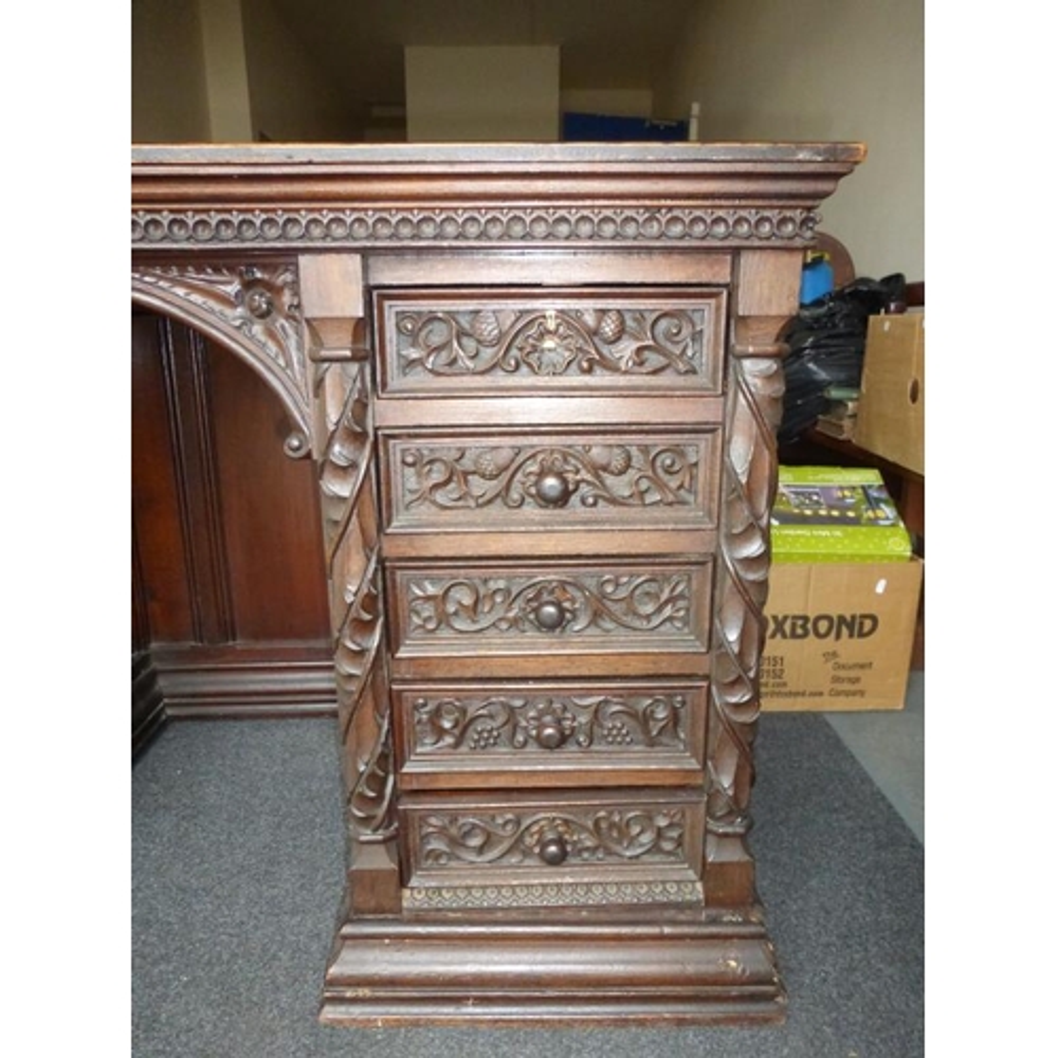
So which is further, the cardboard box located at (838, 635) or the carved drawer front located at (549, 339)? The cardboard box.
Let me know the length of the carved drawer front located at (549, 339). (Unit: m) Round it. About 0.31 meters.
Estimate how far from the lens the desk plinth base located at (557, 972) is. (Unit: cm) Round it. About 102 centimeters.
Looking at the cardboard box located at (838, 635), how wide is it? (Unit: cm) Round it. About 32 centimeters.
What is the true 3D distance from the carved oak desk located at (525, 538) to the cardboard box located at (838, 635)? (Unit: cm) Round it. About 81 centimeters.
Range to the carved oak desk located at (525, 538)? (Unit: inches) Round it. About 37 inches.
